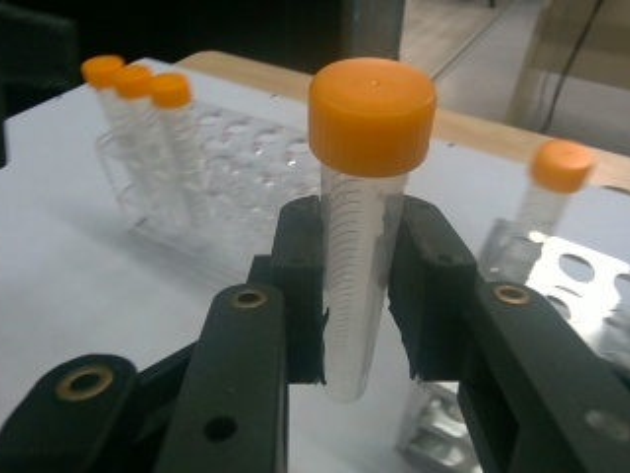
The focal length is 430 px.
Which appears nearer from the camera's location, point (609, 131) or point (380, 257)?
point (380, 257)

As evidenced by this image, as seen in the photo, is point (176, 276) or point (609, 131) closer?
point (176, 276)

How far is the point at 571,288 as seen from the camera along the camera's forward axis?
0.179 m

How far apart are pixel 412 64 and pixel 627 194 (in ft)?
6.704

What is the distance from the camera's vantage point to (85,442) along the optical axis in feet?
0.155

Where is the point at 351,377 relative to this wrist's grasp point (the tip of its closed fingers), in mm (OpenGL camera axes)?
(-1, -32, -5)

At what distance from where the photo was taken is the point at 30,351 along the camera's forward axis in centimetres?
24.5

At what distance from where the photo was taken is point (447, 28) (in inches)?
102.86

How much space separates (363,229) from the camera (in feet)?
0.238

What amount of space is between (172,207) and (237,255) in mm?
52

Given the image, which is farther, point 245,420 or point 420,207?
point 420,207

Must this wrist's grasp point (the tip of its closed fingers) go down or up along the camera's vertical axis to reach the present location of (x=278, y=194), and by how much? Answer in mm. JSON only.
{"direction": "up", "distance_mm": 30}

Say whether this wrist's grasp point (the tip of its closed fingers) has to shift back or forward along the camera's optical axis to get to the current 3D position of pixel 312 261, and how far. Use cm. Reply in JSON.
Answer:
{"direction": "back", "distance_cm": 3.6}

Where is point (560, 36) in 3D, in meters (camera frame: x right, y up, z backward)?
(0.732, 0.597, -1.252)

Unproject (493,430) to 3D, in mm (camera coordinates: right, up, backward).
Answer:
(29, -32, -69)

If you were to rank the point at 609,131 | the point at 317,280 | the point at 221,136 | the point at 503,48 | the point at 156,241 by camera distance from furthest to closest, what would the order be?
the point at 503,48
the point at 609,131
the point at 156,241
the point at 221,136
the point at 317,280

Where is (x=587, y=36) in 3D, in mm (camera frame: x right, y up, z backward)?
(788, 578, -1210)

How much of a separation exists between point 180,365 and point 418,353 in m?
0.043

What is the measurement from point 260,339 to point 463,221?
0.934ft

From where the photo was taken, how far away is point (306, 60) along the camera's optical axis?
1448 millimetres

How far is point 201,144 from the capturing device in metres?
0.271

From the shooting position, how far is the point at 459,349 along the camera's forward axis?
7.9 cm

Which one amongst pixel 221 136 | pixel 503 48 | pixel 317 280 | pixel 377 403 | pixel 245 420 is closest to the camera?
pixel 245 420

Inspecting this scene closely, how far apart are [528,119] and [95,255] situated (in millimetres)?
1640

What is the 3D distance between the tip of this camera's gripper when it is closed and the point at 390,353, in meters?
0.146

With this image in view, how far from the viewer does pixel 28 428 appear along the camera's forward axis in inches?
1.94

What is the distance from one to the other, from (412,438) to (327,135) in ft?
0.564
